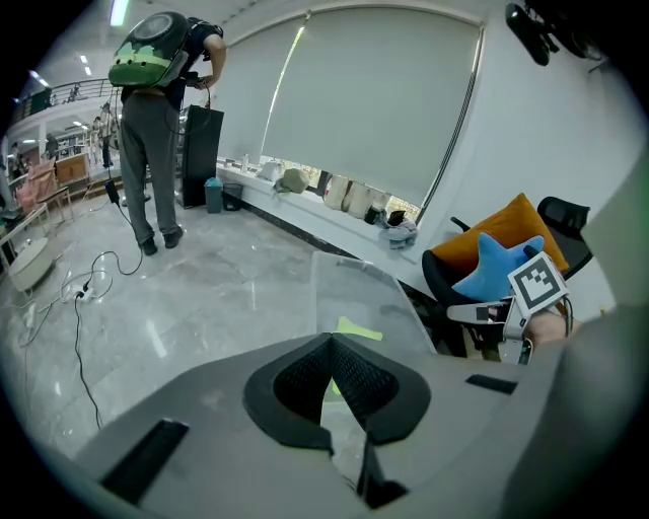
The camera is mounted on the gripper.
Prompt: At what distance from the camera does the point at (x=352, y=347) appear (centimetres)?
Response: 8.3 cm.

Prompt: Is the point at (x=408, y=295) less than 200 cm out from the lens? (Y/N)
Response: Y.

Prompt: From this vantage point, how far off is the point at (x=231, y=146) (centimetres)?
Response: 154.2 cm.

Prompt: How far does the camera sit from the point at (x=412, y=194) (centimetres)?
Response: 104.2 cm.

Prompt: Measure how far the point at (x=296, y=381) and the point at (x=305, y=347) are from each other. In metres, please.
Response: 0.021 m.

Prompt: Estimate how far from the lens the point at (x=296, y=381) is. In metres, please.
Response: 0.068 m.

